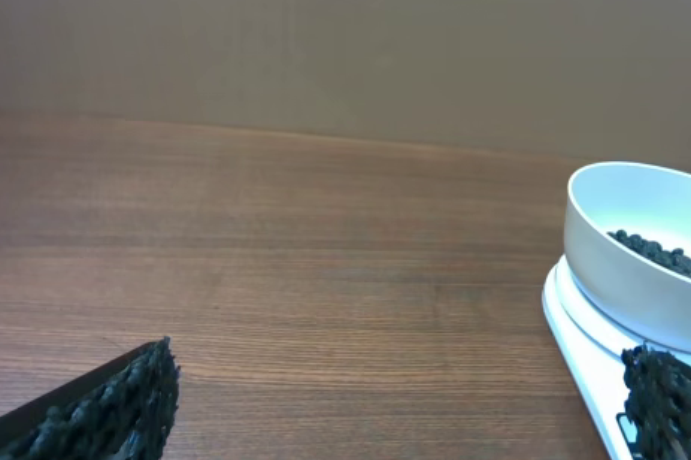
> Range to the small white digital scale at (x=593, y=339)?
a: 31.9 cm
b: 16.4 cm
a
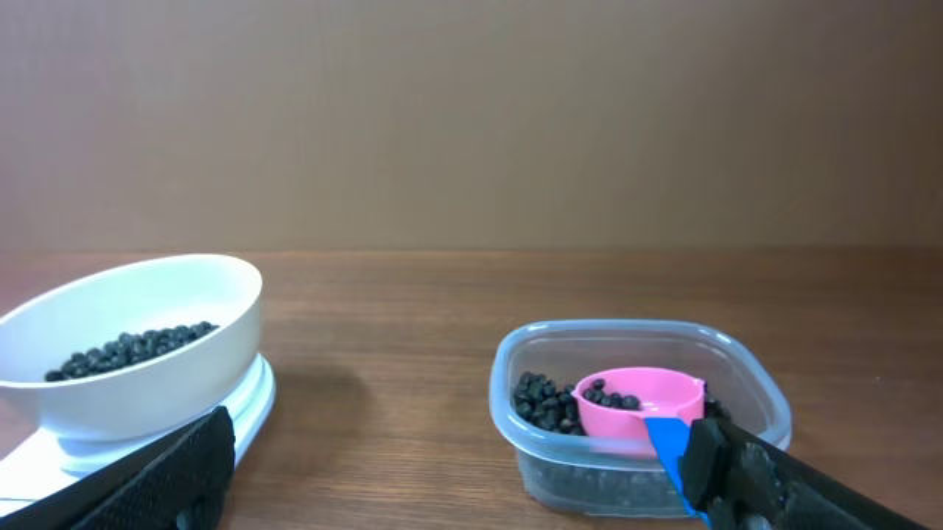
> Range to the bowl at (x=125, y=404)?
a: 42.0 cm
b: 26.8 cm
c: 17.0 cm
b
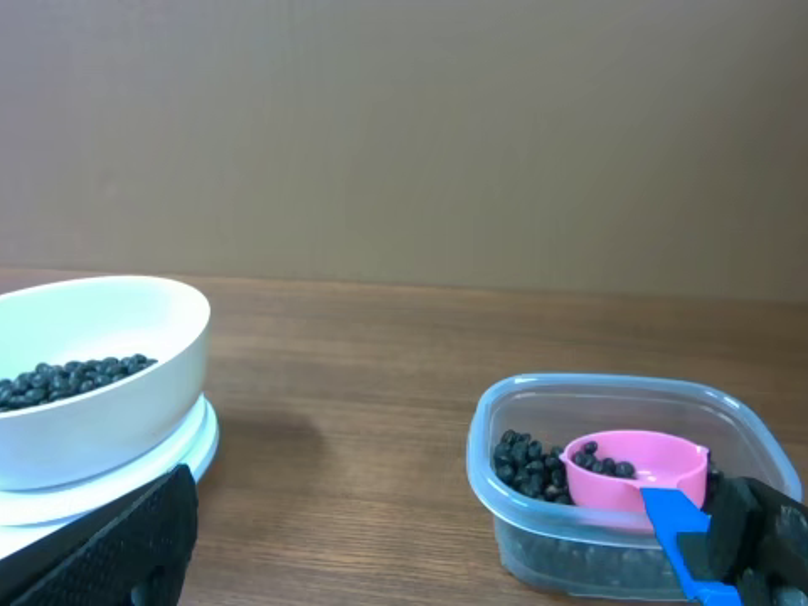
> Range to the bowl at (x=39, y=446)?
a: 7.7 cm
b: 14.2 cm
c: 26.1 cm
c
